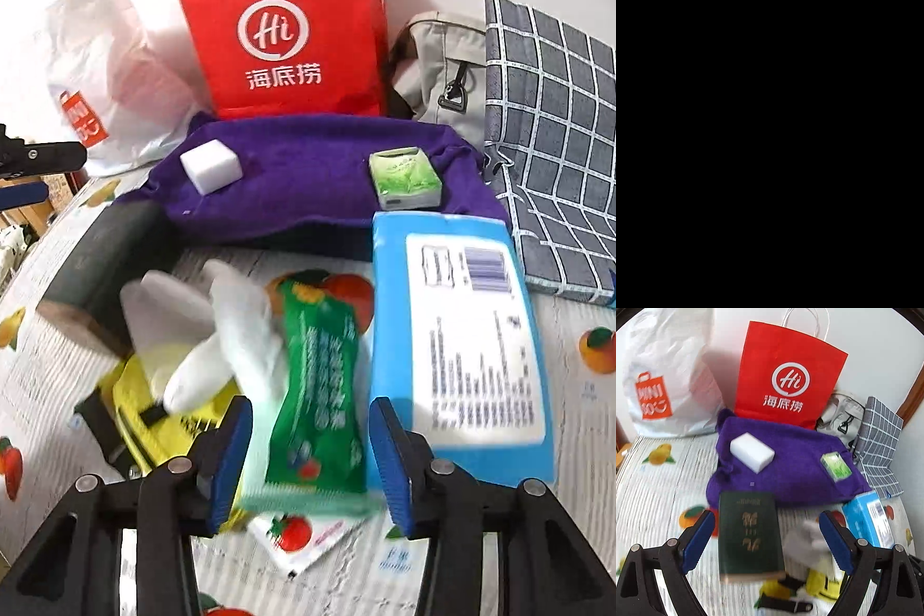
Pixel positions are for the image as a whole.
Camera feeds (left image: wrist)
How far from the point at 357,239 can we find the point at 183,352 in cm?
13.7

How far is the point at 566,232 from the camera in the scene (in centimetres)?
21.6

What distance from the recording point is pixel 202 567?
135 mm

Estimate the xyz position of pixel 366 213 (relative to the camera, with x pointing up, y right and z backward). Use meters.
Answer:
(0.081, 0.050, -0.265)

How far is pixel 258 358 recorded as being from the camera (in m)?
0.166

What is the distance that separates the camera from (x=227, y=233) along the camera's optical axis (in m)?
0.245

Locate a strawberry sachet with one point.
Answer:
[298,539]

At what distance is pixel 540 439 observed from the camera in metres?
0.103

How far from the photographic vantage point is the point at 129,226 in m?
0.220

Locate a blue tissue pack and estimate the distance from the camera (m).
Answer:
(460, 345), 0.133 m

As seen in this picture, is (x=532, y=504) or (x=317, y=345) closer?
(x=532, y=504)

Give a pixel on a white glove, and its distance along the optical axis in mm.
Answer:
(231,328), 170 mm

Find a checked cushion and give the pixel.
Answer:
[580,167]

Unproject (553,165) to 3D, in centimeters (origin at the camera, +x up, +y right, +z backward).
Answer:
(14.7, 24.6, -23.0)

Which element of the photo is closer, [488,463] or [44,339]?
[488,463]

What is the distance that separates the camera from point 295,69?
0.303 meters

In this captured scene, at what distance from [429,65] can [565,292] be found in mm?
282

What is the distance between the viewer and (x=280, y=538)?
13.5 centimetres

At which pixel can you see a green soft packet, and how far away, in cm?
[320,386], 16.3 cm

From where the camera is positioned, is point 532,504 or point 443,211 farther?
point 443,211

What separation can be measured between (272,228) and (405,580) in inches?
9.50

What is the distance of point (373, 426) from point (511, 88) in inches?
12.08
